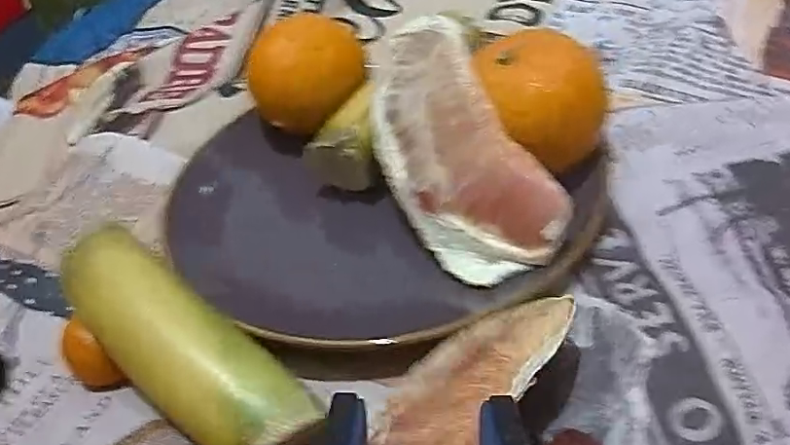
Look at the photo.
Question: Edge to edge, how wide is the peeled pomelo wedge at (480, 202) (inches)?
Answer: 1.9 inches

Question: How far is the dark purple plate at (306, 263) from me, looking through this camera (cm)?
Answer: 24.1 centimeters

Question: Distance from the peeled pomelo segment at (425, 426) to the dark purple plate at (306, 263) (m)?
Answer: 0.120 meters

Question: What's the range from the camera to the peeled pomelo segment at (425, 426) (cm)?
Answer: 13.8 centimeters

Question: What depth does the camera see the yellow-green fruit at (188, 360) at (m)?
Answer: 0.168 meters

